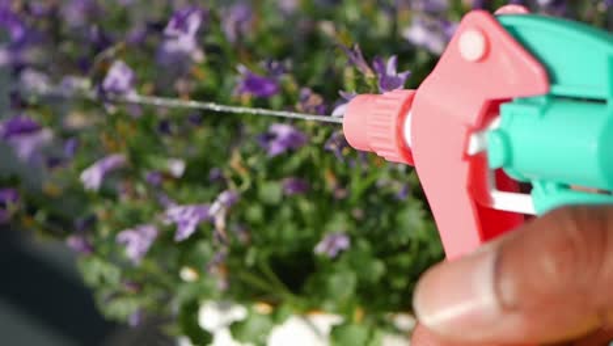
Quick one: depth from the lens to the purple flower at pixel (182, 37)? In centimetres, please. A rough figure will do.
~51cm.
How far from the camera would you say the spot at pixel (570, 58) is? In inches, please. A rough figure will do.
~12in.
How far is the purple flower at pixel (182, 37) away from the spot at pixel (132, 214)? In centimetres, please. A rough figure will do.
~9cm.
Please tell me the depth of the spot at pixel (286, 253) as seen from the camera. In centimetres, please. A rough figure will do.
~50cm.
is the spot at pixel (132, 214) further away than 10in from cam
Yes.
